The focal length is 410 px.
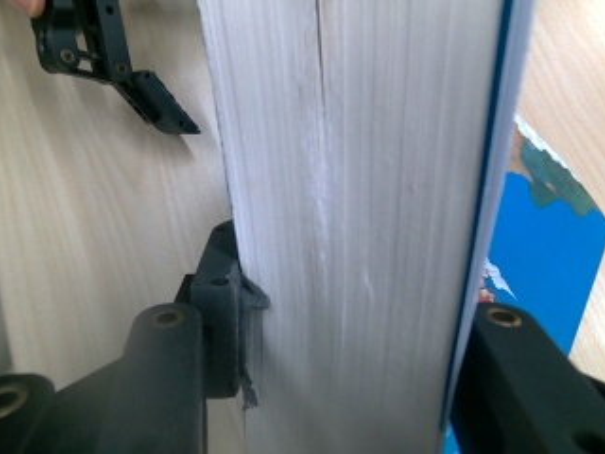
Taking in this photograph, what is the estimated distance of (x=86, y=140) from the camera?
20.8cm

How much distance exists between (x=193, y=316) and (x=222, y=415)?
0.460 ft

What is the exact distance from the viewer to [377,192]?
64mm

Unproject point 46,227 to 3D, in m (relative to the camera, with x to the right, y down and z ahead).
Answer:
(-0.125, 0.000, 0.192)

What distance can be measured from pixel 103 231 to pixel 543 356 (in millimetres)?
191

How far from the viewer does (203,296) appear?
0.243ft

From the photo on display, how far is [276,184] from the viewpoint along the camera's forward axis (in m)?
0.072

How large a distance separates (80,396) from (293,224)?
0.042 metres

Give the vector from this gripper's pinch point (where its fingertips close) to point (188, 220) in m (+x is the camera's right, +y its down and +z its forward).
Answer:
(-0.061, -0.010, 0.097)

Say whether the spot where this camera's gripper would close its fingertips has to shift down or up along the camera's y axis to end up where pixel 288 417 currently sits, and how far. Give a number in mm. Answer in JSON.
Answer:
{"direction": "down", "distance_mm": 34}

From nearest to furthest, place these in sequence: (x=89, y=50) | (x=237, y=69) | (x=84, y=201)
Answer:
(x=237, y=69) → (x=89, y=50) → (x=84, y=201)

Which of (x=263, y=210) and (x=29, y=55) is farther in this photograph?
(x=29, y=55)

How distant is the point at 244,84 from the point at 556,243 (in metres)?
0.225

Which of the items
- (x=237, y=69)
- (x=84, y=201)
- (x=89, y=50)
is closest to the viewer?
(x=237, y=69)

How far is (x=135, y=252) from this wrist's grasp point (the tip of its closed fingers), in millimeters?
121

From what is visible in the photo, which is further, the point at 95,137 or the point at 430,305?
the point at 95,137

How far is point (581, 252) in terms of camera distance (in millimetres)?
239

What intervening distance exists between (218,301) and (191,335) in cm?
1.2

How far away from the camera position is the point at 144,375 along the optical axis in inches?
2.16

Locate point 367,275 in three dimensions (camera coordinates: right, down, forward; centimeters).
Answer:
(1.1, 0.8, 6.9)

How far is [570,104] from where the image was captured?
295 mm

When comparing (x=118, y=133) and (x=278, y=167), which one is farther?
(x=118, y=133)

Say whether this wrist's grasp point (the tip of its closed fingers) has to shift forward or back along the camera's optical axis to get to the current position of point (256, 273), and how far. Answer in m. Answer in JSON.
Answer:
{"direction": "back", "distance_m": 0.032}

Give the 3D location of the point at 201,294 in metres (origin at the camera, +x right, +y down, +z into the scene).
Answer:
(-0.019, 0.012, 0.074)

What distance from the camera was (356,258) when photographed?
69mm

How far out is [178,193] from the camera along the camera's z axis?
0.696ft

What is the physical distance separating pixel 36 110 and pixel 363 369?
0.715 ft
